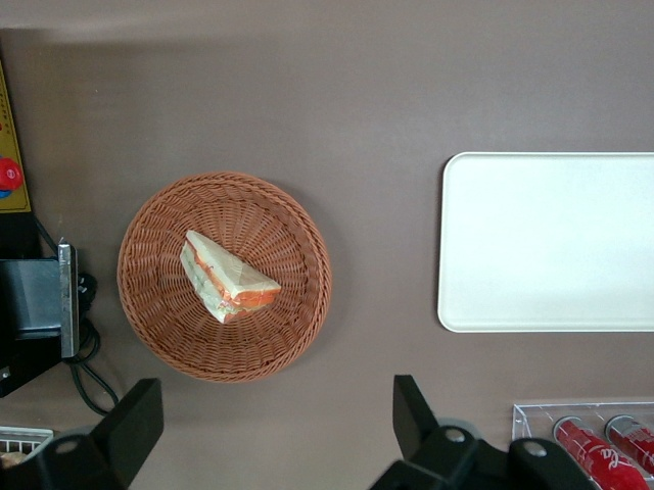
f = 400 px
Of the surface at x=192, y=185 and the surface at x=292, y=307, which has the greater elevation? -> the surface at x=192, y=185
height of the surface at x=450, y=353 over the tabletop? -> 0.0 cm
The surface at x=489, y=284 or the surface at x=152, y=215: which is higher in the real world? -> the surface at x=152, y=215
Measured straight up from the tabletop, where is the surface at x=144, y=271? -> 3.2 cm
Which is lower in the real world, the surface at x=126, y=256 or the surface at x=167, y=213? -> the surface at x=167, y=213
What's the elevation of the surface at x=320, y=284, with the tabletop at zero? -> 5.5 cm
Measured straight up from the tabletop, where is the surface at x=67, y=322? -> 8.1 cm
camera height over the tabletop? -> 58.6 cm
